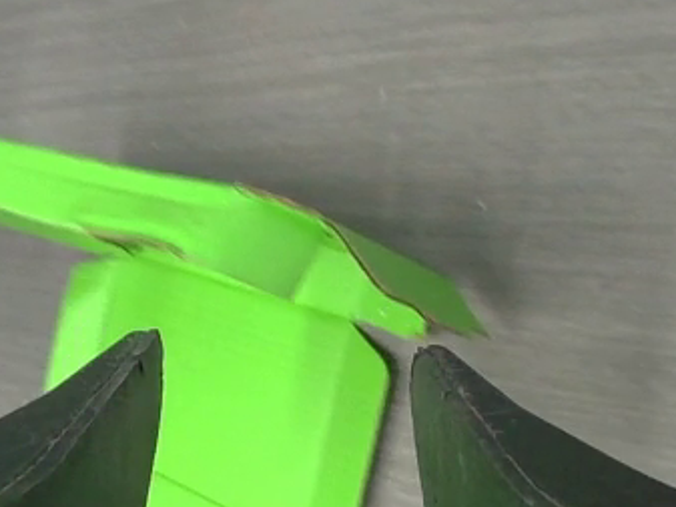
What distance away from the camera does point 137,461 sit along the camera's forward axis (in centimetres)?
12.4

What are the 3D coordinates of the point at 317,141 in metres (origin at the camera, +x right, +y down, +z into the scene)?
(-0.007, -0.040, 0.280)

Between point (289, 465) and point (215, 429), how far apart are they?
0.114ft

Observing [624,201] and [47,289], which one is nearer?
[624,201]

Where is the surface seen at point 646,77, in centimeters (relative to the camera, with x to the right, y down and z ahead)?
(8.6, -4.9, 22.4)

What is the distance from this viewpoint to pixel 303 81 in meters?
0.285

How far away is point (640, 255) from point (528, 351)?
0.042 m

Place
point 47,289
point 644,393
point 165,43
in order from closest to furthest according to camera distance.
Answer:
1. point 644,393
2. point 165,43
3. point 47,289

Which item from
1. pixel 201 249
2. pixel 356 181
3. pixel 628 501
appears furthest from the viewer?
pixel 356 181

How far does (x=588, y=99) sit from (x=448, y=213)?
0.176ft

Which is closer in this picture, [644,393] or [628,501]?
[628,501]

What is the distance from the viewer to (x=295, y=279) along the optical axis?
0.190 metres

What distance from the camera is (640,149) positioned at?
223mm

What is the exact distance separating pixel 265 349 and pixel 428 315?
0.309ft

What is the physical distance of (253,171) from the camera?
0.294m

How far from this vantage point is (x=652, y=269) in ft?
0.719

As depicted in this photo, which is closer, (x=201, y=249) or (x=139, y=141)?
(x=201, y=249)

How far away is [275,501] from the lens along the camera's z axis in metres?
0.273

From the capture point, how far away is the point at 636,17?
8.92 inches

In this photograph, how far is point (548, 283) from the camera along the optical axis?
0.234 meters

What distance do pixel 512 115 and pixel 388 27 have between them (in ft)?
0.185

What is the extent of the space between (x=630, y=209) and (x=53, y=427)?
17.7cm

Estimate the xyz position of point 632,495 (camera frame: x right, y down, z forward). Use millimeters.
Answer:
(28, 23, 76)
